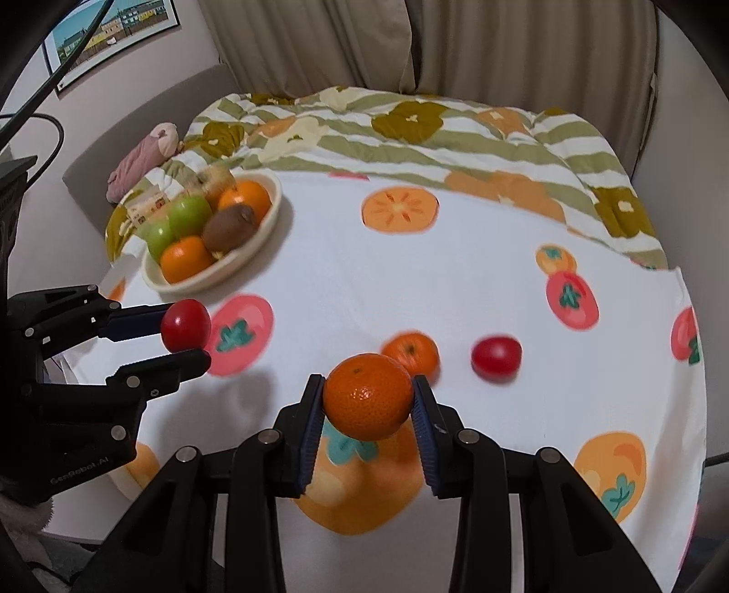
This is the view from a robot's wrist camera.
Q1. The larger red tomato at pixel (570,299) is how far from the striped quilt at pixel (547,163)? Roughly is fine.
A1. Estimated: 57 cm.

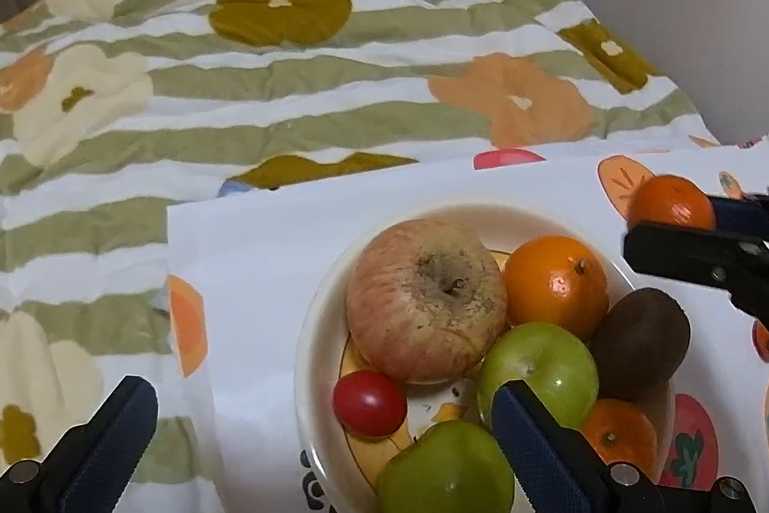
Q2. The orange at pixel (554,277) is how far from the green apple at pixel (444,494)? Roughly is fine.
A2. Estimated: 11 cm.

